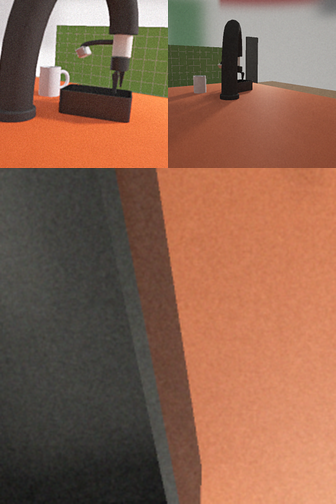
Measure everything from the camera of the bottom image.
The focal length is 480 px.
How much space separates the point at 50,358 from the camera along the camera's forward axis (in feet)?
0.494

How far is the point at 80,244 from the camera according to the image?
133 millimetres

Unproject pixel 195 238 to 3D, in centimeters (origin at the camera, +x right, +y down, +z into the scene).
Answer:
(0.8, -2.7, 13.3)

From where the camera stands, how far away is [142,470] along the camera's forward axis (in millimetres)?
169

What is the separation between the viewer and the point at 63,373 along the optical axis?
15.3 cm

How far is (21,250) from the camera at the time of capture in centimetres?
13.5

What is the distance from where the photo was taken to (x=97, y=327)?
0.145 metres

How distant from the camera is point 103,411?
15.9 centimetres

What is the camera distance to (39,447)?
0.167 m

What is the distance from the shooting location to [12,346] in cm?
15.0
